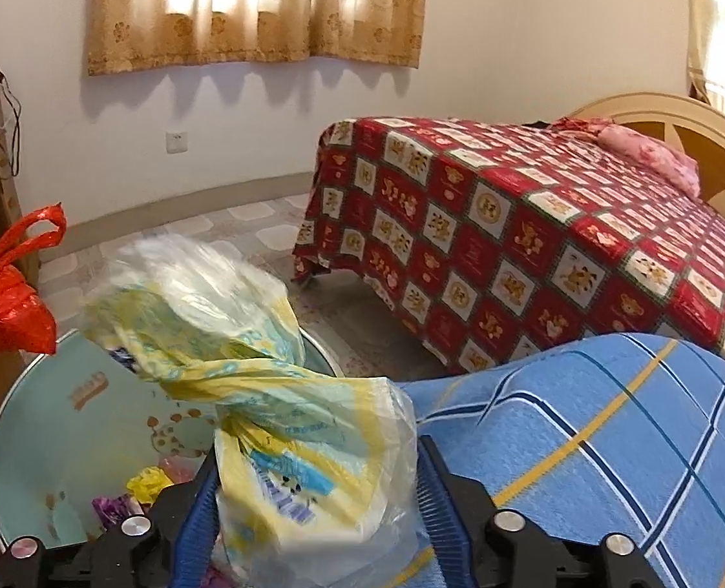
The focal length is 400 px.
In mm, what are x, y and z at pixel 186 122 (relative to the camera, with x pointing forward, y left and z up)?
(1393, 679, 717)

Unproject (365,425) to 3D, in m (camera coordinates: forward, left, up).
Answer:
(0.107, -0.001, -0.036)

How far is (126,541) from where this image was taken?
0.056 meters

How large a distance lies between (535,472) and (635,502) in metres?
0.074

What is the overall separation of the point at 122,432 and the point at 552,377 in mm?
335

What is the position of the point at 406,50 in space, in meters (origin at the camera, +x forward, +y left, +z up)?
(1.751, -0.252, 1.244)

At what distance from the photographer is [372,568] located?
0.322 feet

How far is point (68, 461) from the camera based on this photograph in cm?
21.4

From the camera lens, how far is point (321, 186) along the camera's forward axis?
3.391 ft

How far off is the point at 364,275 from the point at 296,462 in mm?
941

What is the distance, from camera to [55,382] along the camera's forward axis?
208 mm

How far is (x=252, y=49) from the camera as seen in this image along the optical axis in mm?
1294

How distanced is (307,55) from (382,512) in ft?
5.670

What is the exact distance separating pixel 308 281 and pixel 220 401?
1201mm

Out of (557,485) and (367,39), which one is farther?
(367,39)

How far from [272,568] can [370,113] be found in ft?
6.974

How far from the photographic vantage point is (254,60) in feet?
4.416

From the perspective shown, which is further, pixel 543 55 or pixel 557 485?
pixel 543 55

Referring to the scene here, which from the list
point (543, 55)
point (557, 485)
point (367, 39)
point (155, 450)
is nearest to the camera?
point (557, 485)

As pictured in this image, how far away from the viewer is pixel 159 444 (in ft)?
1.032

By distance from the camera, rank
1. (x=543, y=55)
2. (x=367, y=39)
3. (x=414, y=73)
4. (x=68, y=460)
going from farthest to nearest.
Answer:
1. (x=543, y=55)
2. (x=414, y=73)
3. (x=367, y=39)
4. (x=68, y=460)

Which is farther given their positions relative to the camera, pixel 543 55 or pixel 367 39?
pixel 543 55

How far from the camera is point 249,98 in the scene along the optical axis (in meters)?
1.508
